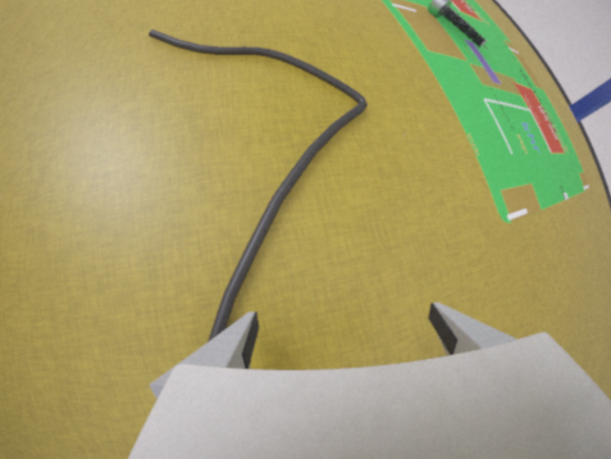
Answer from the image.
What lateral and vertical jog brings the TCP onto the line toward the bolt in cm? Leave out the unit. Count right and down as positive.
(12.9, -22.6)
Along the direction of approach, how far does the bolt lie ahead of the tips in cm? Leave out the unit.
18.8
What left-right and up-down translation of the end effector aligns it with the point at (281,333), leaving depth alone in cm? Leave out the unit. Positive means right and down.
(-2.5, 1.5)
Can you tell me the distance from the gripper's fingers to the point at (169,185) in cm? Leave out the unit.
9.4
